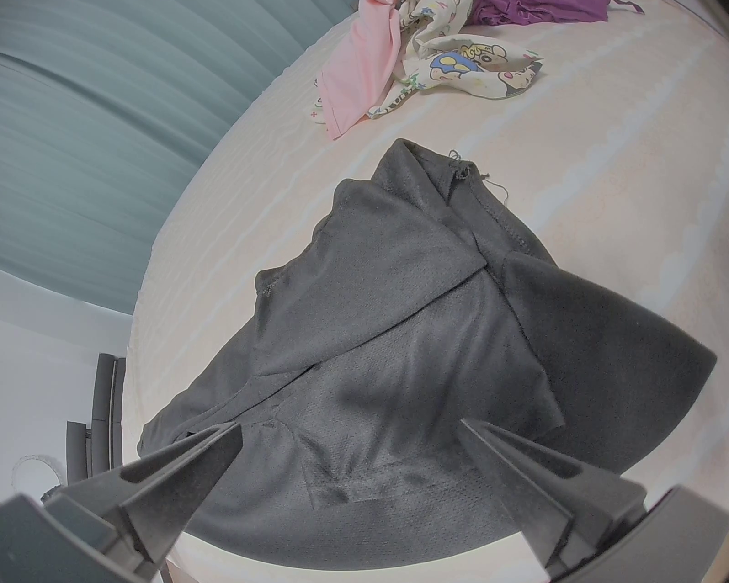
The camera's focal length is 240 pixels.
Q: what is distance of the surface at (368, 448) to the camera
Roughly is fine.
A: From the viewpoint of this photo, the surface at (368, 448) is 11cm away.
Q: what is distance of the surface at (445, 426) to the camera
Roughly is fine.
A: From the viewpoint of this photo, the surface at (445, 426) is 10cm away.
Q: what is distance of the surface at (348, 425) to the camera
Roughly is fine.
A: From the viewpoint of this photo, the surface at (348, 425) is 12cm away.
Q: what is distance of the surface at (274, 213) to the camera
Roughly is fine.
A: From the viewpoint of this photo, the surface at (274, 213) is 27cm away.
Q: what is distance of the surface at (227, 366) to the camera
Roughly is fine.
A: From the viewpoint of this photo, the surface at (227, 366) is 20cm away.
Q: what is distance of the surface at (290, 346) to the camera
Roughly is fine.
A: From the viewpoint of this photo, the surface at (290, 346) is 15cm away.
